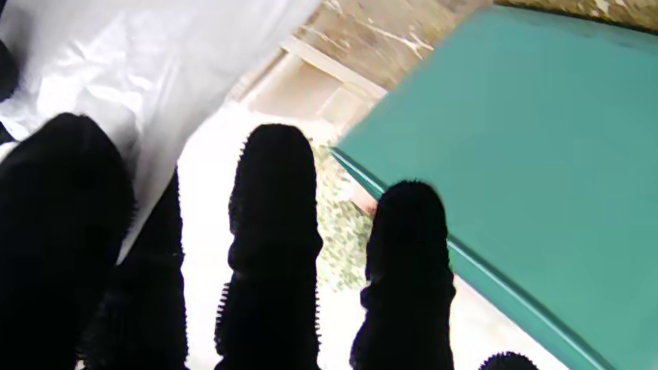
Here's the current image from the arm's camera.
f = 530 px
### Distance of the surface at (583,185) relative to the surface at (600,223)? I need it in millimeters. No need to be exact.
22 millimeters

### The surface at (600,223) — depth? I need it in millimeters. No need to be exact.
250 millimeters

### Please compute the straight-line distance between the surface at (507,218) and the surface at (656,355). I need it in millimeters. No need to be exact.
83 millimeters

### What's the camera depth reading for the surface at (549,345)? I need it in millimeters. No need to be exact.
379 millimeters

